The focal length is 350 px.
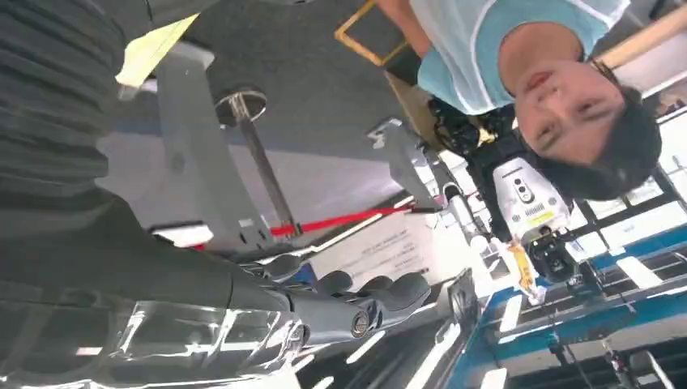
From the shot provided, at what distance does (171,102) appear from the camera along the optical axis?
147.0cm

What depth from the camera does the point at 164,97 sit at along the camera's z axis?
1.500 m

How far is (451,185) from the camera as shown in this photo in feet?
5.962

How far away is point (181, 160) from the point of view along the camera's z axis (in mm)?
1441

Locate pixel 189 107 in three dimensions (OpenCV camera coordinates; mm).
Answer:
(-660, -384, 1488)

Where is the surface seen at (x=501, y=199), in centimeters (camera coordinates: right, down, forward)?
(78.6, 1.2, 173.7)

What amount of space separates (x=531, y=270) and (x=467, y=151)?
68.4 centimetres

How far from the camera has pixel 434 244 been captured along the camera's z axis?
25.080 ft

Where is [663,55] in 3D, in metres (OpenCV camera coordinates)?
(2.046, -0.910, 2.228)

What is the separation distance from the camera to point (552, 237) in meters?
1.746

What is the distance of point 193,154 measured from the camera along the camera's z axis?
1392 mm

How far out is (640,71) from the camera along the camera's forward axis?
2294mm

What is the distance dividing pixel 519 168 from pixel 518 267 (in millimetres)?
499

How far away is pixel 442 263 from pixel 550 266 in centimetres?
601.5

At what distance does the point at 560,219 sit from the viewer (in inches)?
65.33

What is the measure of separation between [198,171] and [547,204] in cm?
156.0

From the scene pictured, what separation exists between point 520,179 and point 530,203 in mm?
127
